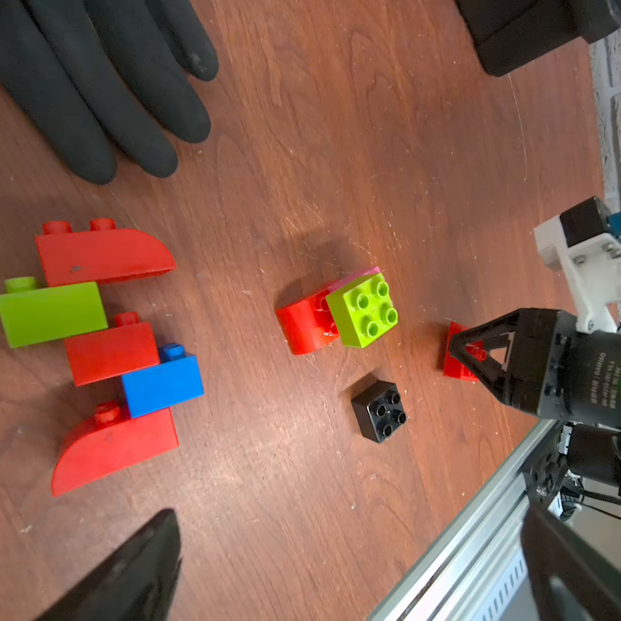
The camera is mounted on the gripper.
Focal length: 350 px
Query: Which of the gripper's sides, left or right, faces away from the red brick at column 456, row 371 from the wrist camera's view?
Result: Left
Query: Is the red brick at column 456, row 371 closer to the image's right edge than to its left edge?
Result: Yes
